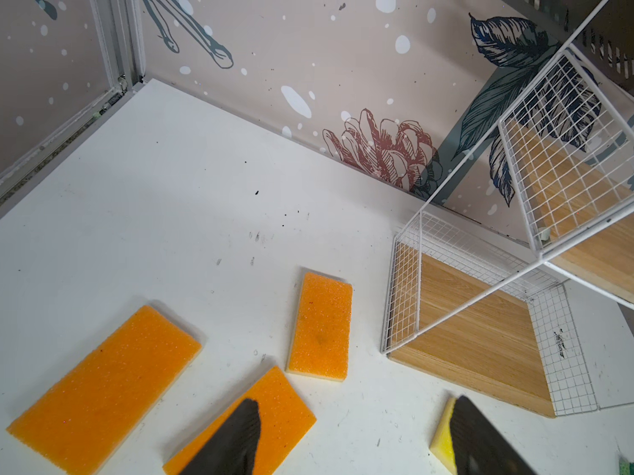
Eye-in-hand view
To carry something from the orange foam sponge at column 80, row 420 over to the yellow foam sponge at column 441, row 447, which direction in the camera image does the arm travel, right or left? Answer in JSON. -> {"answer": "right"}
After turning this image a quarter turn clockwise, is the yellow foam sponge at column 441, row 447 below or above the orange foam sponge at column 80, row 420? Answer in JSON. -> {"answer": "below"}
